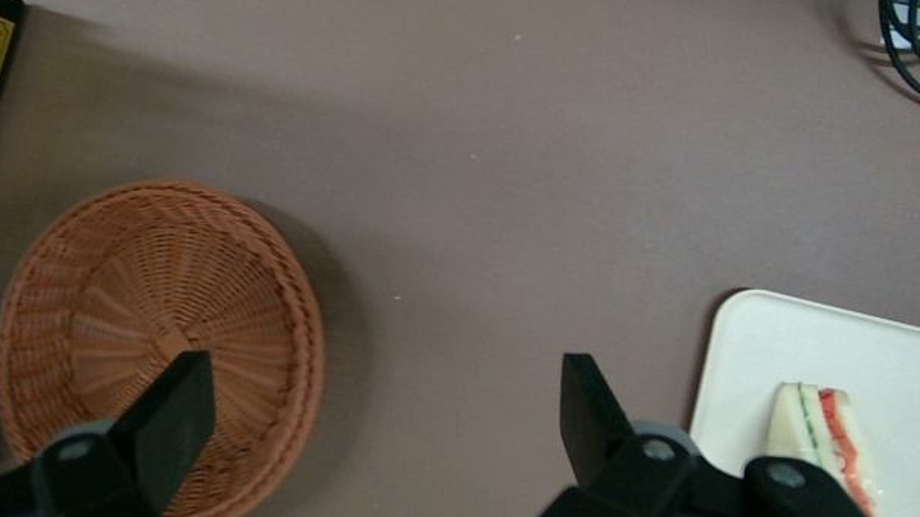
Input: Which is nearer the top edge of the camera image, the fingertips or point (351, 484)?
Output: The fingertips are nearer the top of the camera image than point (351, 484).
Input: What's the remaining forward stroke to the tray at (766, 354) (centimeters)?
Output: 29.6cm forward.
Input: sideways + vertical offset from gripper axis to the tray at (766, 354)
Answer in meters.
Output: The alignment correction needed for the tray at (766, 354) in the tool frame is 0.285m right and 0.148m down.
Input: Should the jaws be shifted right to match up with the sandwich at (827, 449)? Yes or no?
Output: Yes
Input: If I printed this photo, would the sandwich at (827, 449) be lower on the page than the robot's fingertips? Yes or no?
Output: Yes.
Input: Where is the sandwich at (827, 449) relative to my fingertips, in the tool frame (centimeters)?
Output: The gripper should go 30.5cm right, 19.7cm down and 24.4cm forward.
